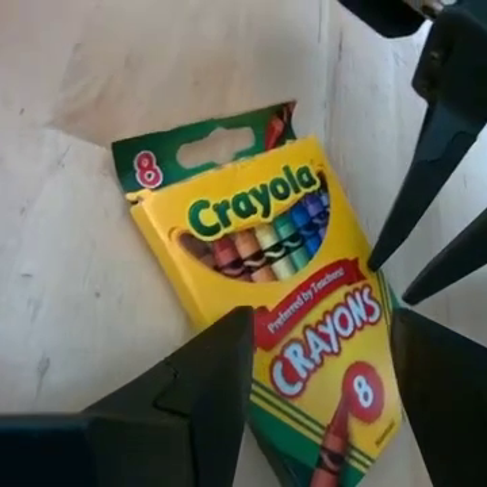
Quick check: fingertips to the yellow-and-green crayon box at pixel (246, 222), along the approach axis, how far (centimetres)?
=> The axial distance from the jaws to the yellow-and-green crayon box at pixel (246, 222) is 2.8 centimetres.
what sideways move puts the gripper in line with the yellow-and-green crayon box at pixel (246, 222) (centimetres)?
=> Relative to the jaws, the side-to-side position of the yellow-and-green crayon box at pixel (246, 222) is 2.1 centimetres to the left.
